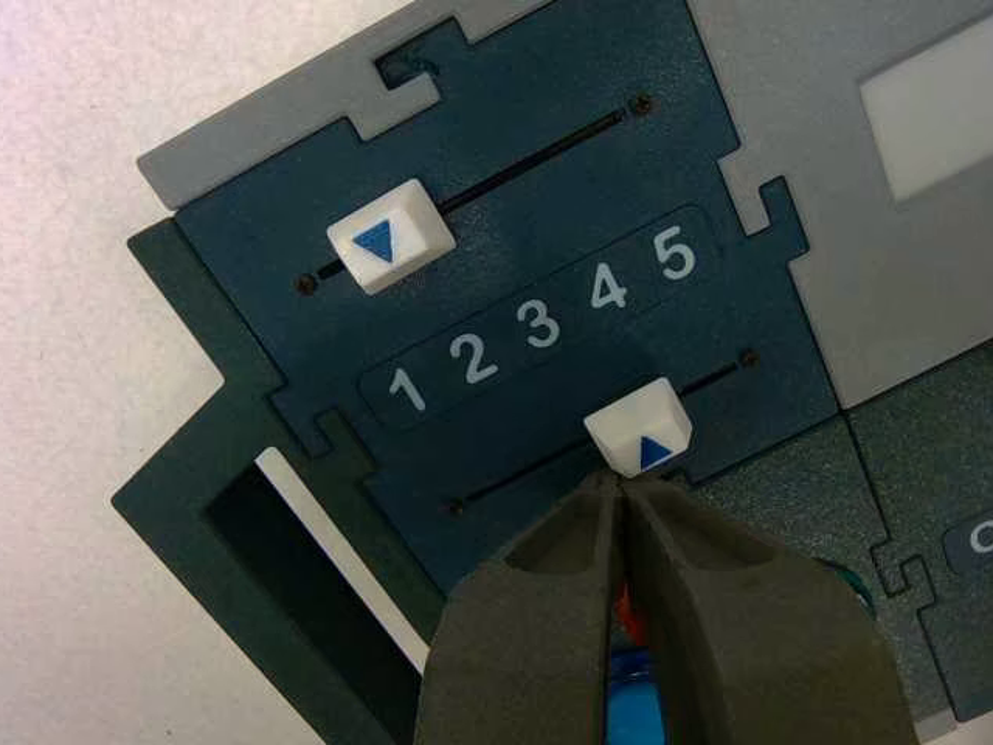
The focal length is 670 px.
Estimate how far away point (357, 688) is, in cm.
16.5
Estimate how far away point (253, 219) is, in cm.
12.4
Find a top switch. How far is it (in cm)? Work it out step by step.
Pixel: (388, 239)
Edge pixels: (345, 264), (436, 211)
Size in the image = sqrt((436 - 345)^2 + (264 - 211)^2) = 105 px
Actual size: about 1.8 cm
Distance = focal length * actual size / size in the image = 670 * 1.8 / 105 = 11.5 cm
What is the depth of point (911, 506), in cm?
16.1
